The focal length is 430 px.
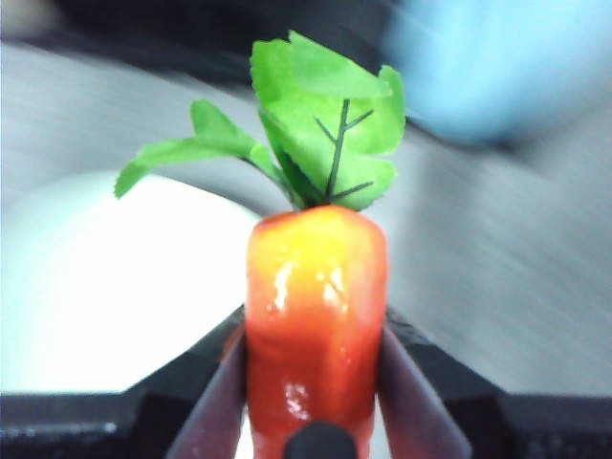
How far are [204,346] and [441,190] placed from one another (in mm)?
177

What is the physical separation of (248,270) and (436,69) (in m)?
0.170

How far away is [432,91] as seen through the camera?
230 millimetres

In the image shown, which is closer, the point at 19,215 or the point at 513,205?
the point at 513,205

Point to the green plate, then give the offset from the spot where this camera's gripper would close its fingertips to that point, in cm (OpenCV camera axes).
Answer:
(97, 277), offset (-13.2, 0.5, 13.1)

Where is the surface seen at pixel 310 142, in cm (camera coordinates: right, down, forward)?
(-0.1, -2.3, 11.5)

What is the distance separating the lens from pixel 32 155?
1.001 feet

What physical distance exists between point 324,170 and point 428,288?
136 mm

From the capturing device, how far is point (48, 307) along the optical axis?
26.4 centimetres

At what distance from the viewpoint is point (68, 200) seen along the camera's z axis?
28.7 centimetres

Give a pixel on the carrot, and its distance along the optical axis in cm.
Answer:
(316, 297), 10.0 cm

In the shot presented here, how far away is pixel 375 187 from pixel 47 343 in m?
0.236

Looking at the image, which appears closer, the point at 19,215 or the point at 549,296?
the point at 549,296

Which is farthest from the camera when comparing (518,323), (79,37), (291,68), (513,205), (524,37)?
(79,37)

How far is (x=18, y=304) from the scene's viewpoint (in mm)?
268

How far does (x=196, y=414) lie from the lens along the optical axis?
82 millimetres

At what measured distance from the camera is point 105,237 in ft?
0.896

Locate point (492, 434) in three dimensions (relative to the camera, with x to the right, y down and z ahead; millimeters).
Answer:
(35, 40, 85)

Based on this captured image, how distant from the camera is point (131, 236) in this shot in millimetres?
270
